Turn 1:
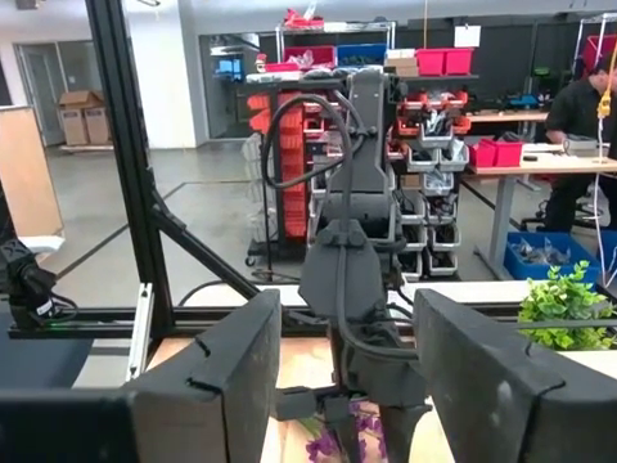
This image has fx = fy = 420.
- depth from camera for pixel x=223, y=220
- 3.6 meters
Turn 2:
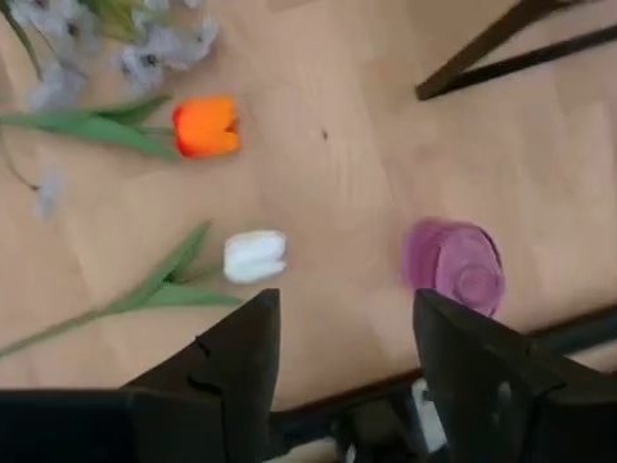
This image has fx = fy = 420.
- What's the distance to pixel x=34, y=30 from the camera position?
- 0.3 meters
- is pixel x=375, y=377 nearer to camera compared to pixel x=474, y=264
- no
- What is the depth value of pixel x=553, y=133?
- 0.3 meters
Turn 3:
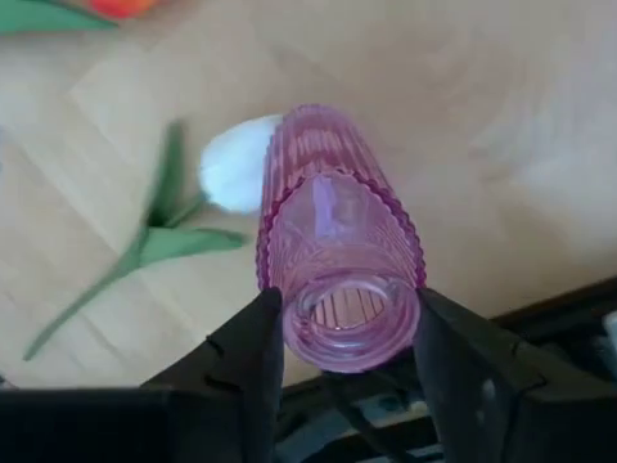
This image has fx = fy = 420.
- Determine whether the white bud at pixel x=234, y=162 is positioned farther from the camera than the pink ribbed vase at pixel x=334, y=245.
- yes
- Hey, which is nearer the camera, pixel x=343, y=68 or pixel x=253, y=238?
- pixel x=343, y=68
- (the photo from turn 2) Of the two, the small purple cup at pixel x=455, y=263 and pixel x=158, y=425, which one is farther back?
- the small purple cup at pixel x=455, y=263
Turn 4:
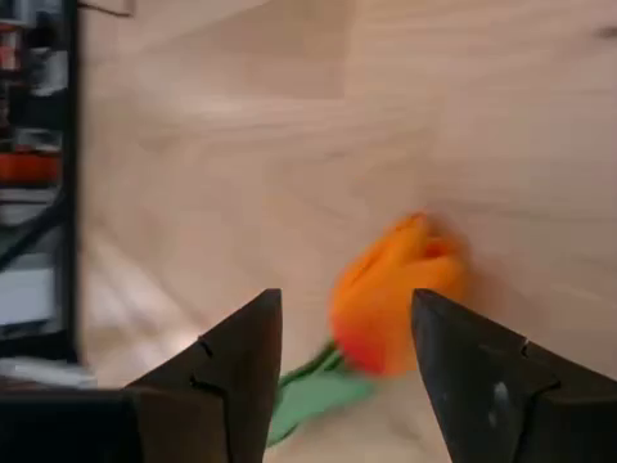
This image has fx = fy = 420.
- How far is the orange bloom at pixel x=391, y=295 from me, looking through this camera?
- 0.1 meters
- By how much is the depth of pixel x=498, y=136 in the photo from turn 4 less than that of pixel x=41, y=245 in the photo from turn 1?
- 1.2 meters
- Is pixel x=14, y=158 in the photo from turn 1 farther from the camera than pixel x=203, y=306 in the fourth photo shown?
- yes
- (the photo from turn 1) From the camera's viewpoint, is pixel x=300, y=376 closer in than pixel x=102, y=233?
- yes
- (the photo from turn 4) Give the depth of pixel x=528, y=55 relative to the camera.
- 0.1 meters
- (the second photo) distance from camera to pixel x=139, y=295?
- 0.3 meters
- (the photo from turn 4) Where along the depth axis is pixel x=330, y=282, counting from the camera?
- 0.2 meters
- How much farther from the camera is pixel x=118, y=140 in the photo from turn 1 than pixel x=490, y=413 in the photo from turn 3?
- 0.5 meters
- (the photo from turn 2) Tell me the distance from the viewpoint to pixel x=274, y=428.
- 0.3 meters
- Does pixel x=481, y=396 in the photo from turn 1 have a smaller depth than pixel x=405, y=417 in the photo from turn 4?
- yes
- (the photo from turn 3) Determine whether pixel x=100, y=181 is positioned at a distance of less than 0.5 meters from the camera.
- yes
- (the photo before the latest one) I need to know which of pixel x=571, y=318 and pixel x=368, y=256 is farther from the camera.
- pixel x=571, y=318
